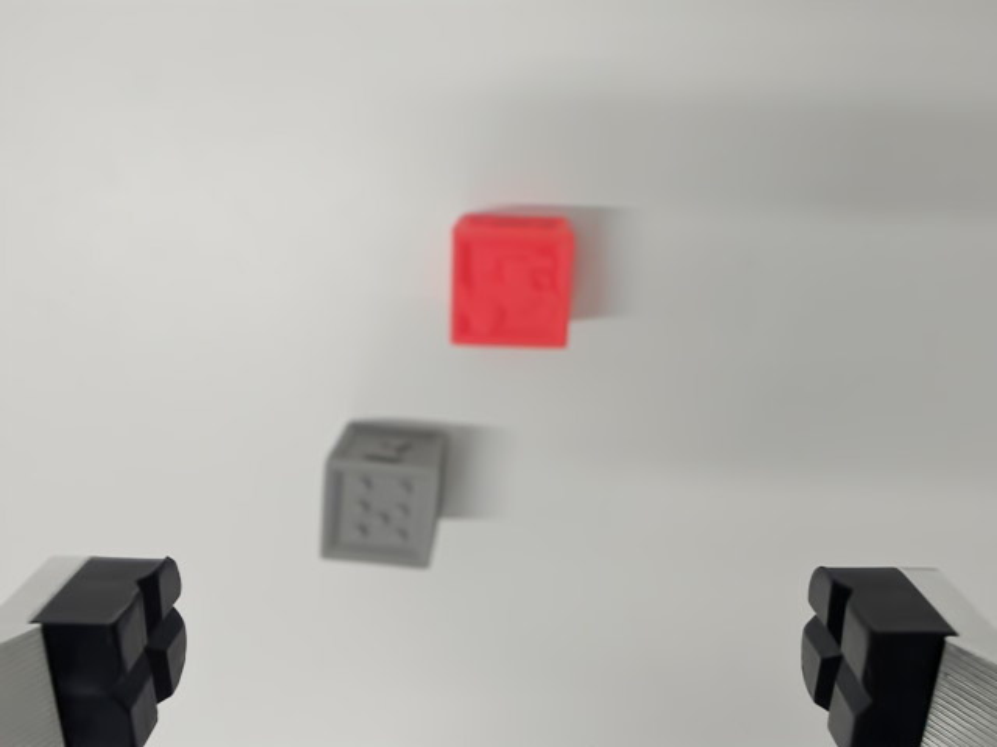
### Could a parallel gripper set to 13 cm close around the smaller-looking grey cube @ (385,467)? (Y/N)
Y

